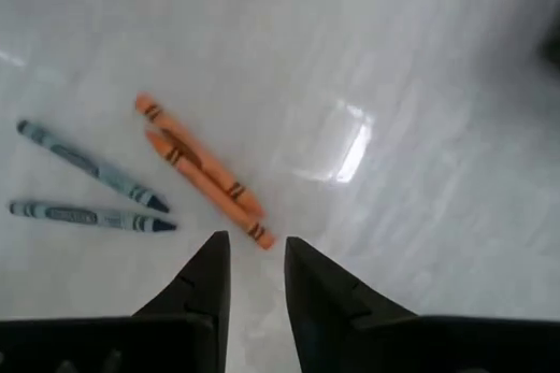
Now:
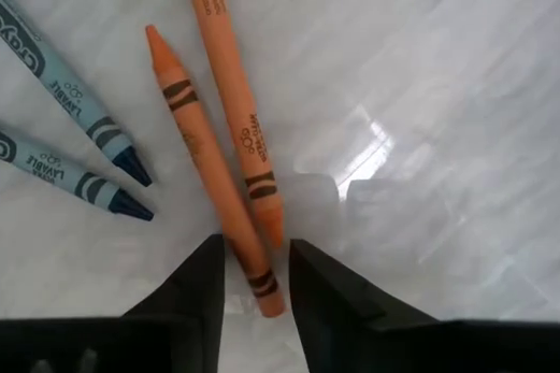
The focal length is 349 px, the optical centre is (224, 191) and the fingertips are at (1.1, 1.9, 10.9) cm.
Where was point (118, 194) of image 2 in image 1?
[155, 221]
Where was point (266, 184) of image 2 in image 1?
[238, 189]
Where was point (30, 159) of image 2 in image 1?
[105, 219]
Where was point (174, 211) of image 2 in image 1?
[187, 221]
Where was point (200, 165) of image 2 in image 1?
[199, 186]
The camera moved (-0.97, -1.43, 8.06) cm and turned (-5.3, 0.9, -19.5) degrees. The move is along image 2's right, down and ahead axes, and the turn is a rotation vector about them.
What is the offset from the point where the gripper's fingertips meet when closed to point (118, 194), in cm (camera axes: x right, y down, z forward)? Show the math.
Same point in image 1: (155, 221)
Lens distortion: small
With the camera's turn undone = (155, 221) rotated by (5.3, -0.9, 19.5) degrees = (149, 164)
Disparity in x = 149 - 118 = 31 px
Pixels from centre = 149 - 224 = -75 px
Depth = (focal length · move right - pixels from centre · move ahead) / disparity = (349 · (-0.97) - (-75) · 8.06) / 31 = (-338.53 - (-604.5)) / 31 = 265.97 / 31 = 8.6 cm
Right of the camera = (x - centre x) · depth / focal length = (118 - 224) · 8.6 / 349 = -2.6 cm
Down from the camera = (y - centre y) · depth / focal length = (194 - 191) · 8.6 / 349 = 0.1 cm
Offset = (right, down, depth) - fingertips = (-2.6, 0.1, 8.6) - (1.1, 1.9, 10.9) = (-3.7, -1.8, -2.3) cm
Would closing now pinch that exact spot? no
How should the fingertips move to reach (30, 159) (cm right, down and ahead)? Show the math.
Same point in image 1: (105, 219)
Lens distortion: small
With the camera's turn undone = (105, 219) rotated by (5.3, -0.9, 19.5) degrees = (102, 145)
Disparity in x = 102 - 30 = 72 px
Pixels from centre = 102 - 224 = -122 px
Depth = (focal length · move right - pixels from centre · move ahead) / disparity = (349 · (-0.97) - (-122) · 8.06) / 72 = (-338.53 - (-983.32)) / 72 = 644.79 / 72 = 9.0 cm
Right of the camera = (x - centre x) · depth / focal length = (30 - 224) · 9.0 / 349 = -5.0 cm
Down from the camera = (y - centre y) · depth / focal length = (159 - 191) · 9.0 / 349 = -0.8 cm
Offset = (right, down, depth) - fingertips = (-5.0, -0.8, 9.0) - (1.1, 1.9, 10.9) = (-6.1, -2.7, -1.9) cm
Would closing now pinch that exact spot? no
